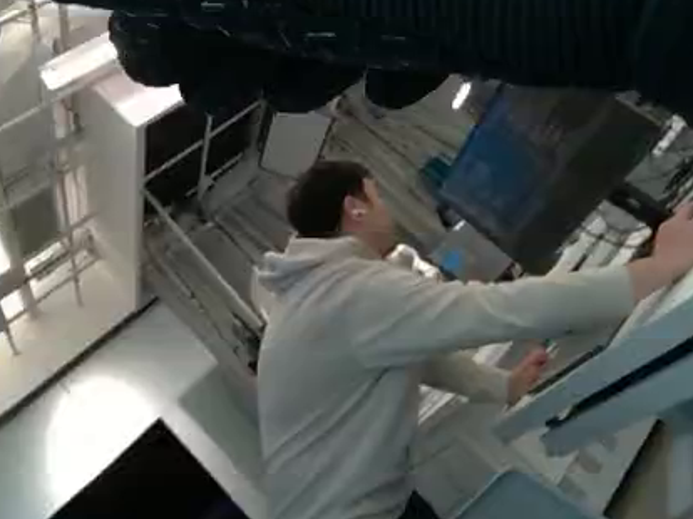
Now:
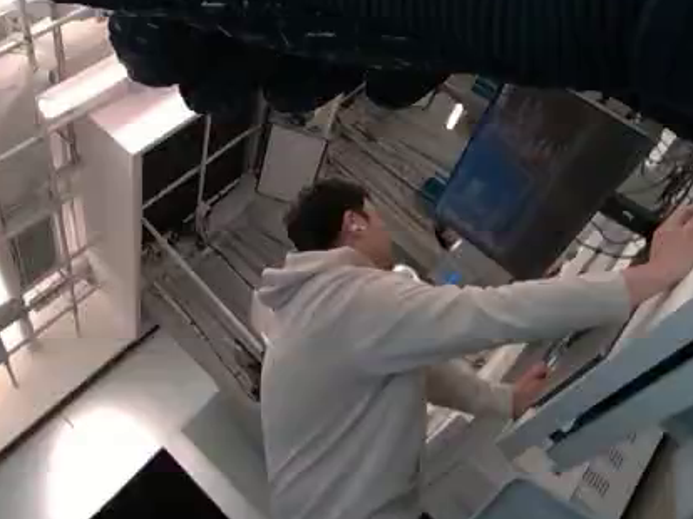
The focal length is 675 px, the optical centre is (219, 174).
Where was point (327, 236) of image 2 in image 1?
[328, 222]
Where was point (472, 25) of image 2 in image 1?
on the gripper
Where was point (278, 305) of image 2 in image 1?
[279, 290]
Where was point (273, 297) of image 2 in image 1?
[274, 282]
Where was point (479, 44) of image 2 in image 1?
on the gripper
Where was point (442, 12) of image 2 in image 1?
on the gripper
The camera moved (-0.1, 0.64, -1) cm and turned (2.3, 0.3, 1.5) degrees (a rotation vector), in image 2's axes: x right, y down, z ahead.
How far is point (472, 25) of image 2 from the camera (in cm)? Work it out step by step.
Same point in image 1: it moves with the camera, so can't triangulate
Depth ≈ 6.8 cm
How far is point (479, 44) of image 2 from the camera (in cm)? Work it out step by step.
Same point in image 1: it moves with the camera, so can't triangulate
Depth ≈ 6.9 cm
